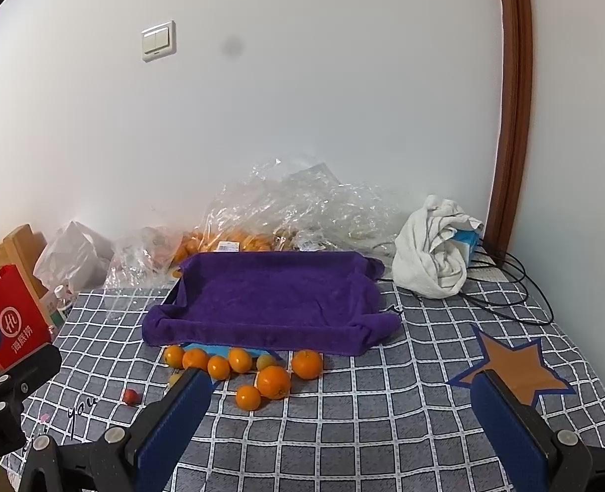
**Question:** What is the distance between the camera and the spot at pixel (564,406) in cm?
**Answer:** 24.8

**Question:** So how far away from us is the spot at pixel (308,294) in this picture in cm?
**Answer:** 51.9

**Question:** Is the spot at pixel (514,292) nearer to the point the photo was taken from than the spot at pixel (446,344)?
**Answer:** Nope.

**Question:** How far is the spot at pixel (535,430) from me, looking through this camera in cm?
**Answer:** 5.5

**Question:** the depth at the spot at pixel (550,331) in cm?
**Answer:** 37.8

**Question:** Checking: how far is the spot at pixel (364,372) from my camera right now in cm?
**Answer:** 36.5

